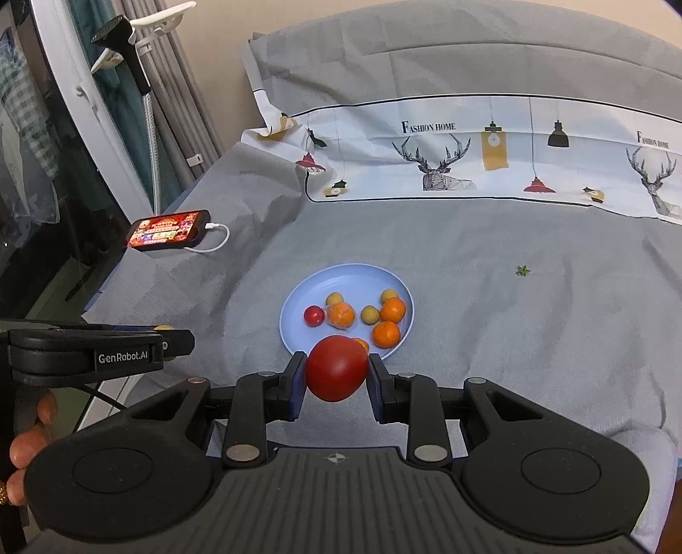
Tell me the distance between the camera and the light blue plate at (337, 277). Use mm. It's about 531 millimeters away.
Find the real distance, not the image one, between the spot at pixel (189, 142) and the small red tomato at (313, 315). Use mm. About 789 millimeters, straight-line.
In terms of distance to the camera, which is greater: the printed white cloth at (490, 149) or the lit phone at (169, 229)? The printed white cloth is further away.
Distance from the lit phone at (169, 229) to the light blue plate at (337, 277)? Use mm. roughly 290 millimeters
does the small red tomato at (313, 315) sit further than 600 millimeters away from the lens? No.
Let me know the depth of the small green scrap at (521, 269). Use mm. About 465 millimeters from the camera.
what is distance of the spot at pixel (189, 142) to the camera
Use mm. Its depth is about 877 millimeters.
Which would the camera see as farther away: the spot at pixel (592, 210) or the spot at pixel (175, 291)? The spot at pixel (592, 210) lies farther out.
